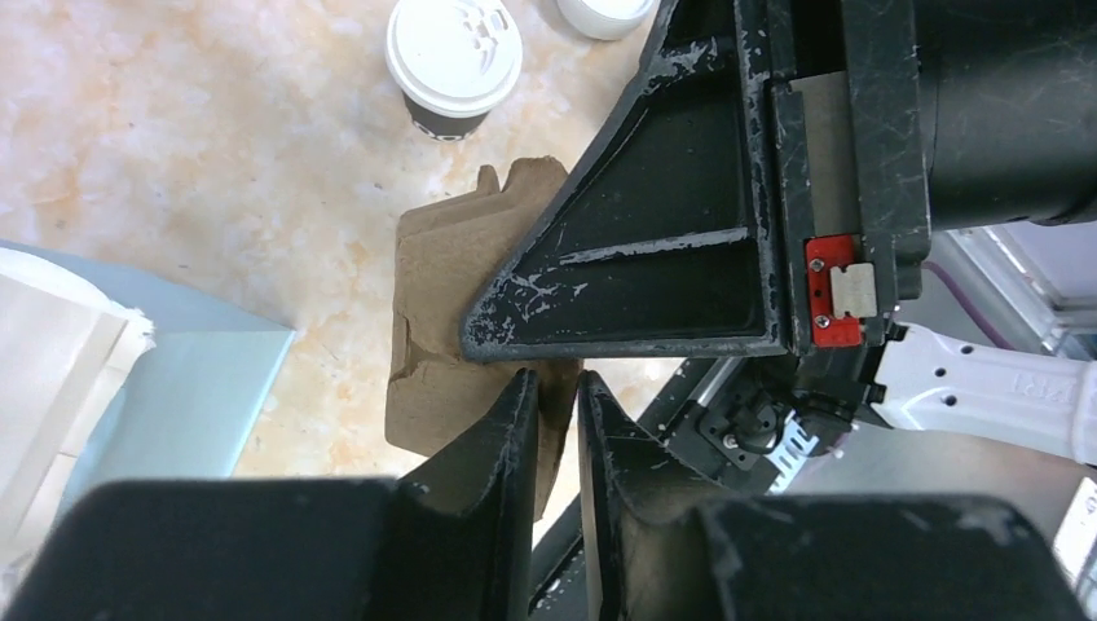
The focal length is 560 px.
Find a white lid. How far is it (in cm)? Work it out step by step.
Location: (450, 39)
Edges: (386, 58), (520, 58)
Size in the image = 520 - 386 = 134 px
True size: about 8.7 cm
Depth = focal length * true size / size in the image = 560 * 8.7 / 134 = 36.4 cm
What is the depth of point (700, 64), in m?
0.116
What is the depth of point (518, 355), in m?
0.141
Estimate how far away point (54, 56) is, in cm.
40.4
